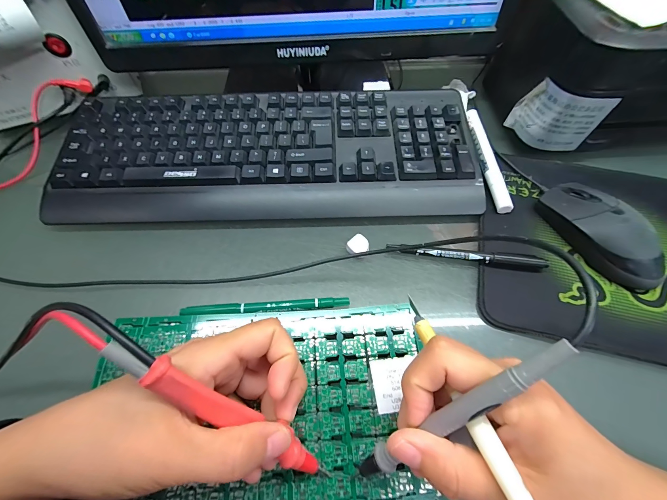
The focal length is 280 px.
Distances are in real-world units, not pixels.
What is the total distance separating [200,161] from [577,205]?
363 mm

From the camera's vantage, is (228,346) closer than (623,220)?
Yes

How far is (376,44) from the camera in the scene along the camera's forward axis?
305 millimetres

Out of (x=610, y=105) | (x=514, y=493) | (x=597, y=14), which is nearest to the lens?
(x=514, y=493)

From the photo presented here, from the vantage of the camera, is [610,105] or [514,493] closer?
[514,493]

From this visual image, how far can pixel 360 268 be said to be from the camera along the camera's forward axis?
263mm

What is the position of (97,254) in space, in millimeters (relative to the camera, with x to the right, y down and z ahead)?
(-228, 4, 275)

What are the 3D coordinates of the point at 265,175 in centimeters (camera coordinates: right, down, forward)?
(-6.7, -7.4, 28.0)

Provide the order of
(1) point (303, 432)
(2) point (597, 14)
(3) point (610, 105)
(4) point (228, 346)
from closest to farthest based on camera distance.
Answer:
1. (4) point (228, 346)
2. (1) point (303, 432)
3. (2) point (597, 14)
4. (3) point (610, 105)

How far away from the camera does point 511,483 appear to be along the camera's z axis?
0.381 ft

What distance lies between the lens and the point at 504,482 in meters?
0.117

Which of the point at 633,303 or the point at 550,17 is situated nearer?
the point at 633,303

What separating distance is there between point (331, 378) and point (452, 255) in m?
0.150

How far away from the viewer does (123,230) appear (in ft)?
0.951

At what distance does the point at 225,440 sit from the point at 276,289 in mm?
137

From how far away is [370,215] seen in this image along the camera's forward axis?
0.277 meters

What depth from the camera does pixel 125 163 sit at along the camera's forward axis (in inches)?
11.27

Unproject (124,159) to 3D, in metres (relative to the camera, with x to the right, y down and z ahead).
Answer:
(-0.212, -0.092, 0.288)

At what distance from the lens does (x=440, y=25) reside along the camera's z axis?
29.5 centimetres

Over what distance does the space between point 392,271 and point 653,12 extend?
0.299 m

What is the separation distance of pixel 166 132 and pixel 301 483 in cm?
33.6

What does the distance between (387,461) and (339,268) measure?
14.9 cm

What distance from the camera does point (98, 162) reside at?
28.7 cm
